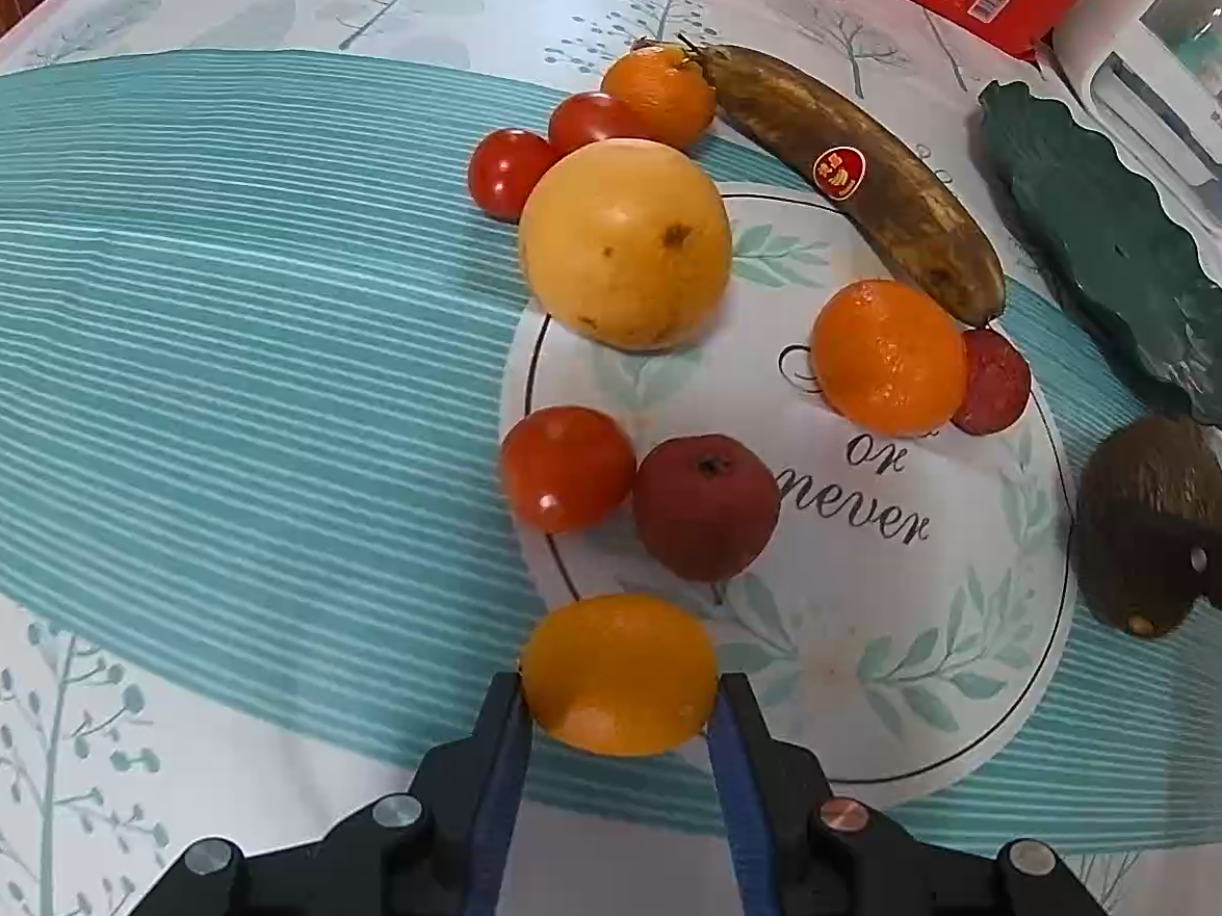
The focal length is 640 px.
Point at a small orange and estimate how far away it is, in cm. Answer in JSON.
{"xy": [619, 676], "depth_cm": 10.7}
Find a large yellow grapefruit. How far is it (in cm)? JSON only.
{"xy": [627, 242], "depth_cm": 12.9}
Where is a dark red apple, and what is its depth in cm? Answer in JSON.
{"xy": [706, 509], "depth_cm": 13.2}
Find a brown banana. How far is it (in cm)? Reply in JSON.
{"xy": [863, 175], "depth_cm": 18.4}
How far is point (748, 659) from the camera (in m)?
0.152
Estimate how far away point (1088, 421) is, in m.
0.211
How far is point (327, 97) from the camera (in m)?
0.180
